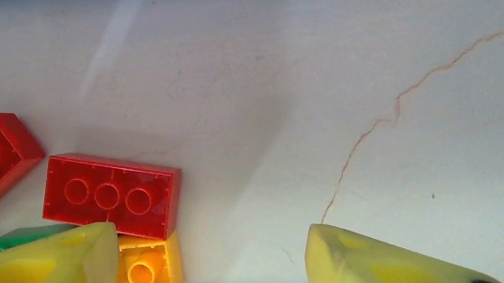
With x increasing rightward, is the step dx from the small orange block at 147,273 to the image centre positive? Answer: yes
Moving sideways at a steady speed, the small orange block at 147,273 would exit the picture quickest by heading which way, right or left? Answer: left
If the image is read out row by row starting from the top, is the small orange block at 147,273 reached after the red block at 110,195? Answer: yes
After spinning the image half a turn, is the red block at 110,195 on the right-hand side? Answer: yes
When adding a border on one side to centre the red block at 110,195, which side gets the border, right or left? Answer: left
